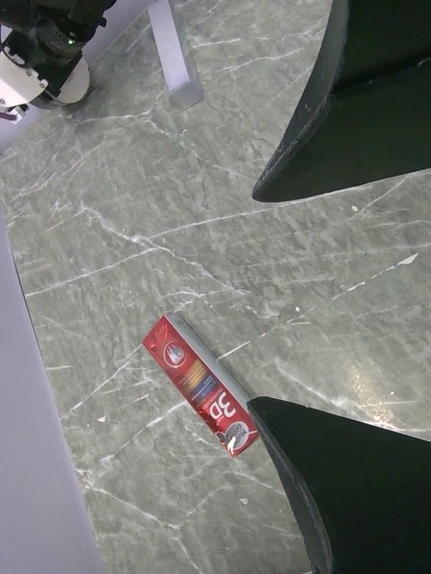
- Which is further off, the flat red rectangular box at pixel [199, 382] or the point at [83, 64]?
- The point at [83, 64].
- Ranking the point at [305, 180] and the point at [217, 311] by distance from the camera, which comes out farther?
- The point at [217, 311].
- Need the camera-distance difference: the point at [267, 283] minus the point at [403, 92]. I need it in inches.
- 15.7 inches.
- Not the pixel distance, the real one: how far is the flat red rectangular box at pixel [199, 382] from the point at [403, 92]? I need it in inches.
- 16.6 inches.
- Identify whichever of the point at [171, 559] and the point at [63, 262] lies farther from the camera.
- The point at [63, 262].
